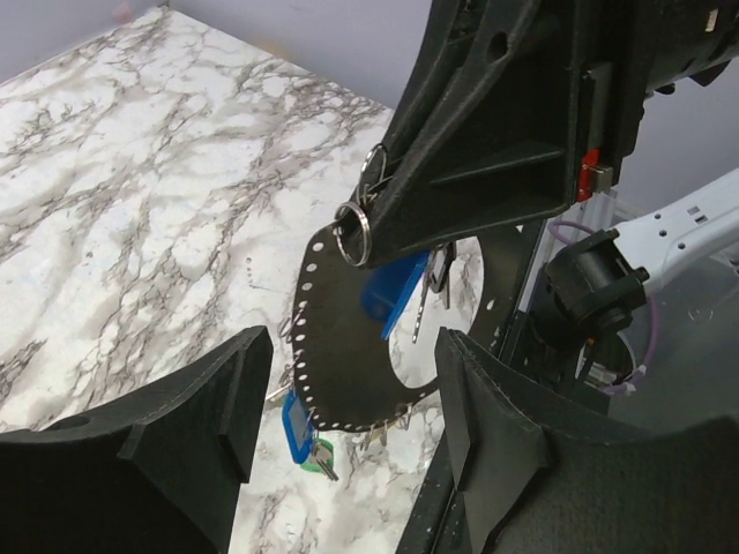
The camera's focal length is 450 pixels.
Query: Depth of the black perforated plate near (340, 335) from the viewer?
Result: 8.2 in
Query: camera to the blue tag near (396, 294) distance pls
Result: 7.8 in
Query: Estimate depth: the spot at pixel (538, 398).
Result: 3.4 in
